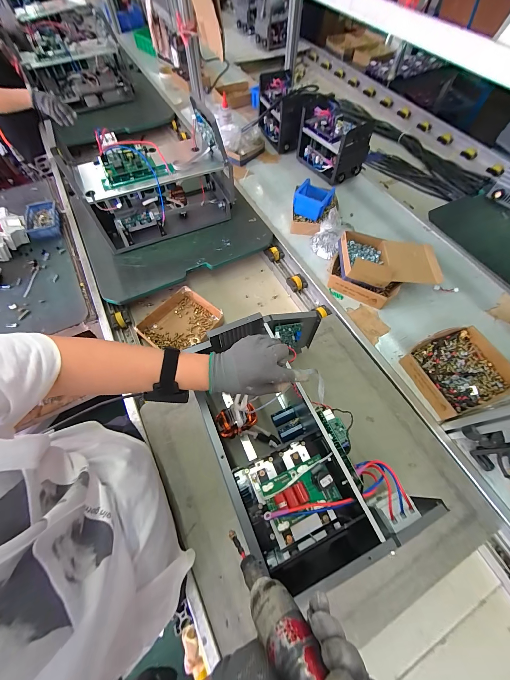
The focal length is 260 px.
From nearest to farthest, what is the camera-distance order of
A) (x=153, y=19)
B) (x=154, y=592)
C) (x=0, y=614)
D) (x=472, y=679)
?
(x=0, y=614), (x=154, y=592), (x=472, y=679), (x=153, y=19)

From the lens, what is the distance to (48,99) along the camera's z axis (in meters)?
1.023

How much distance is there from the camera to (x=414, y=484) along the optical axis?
23.33 inches

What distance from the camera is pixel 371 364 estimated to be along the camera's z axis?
2.377 feet

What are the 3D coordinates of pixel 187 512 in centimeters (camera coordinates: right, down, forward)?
(-14.3, 36.5, 55.9)

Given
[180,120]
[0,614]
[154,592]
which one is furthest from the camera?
[180,120]

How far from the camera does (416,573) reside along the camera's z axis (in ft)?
1.701

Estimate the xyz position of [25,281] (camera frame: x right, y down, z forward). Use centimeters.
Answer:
(-73.1, -18.5, 84.2)

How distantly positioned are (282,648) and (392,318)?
2.511 feet

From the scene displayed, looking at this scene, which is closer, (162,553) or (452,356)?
(162,553)

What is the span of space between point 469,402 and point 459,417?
75mm

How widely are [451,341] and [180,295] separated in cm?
81.3

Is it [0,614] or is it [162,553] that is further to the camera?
[162,553]

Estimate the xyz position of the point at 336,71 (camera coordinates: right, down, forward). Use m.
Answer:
(0.537, -1.773, 1.744)

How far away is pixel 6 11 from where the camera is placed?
4.651 ft

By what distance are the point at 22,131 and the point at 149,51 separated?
105.8 cm

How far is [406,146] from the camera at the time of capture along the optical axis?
1366mm

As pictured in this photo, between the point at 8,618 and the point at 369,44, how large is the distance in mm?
2744

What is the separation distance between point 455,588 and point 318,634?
0.616 m

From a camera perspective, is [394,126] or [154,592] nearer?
[154,592]

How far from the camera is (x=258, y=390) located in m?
0.403

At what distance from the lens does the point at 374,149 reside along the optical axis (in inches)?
53.75

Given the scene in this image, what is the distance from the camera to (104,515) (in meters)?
0.299
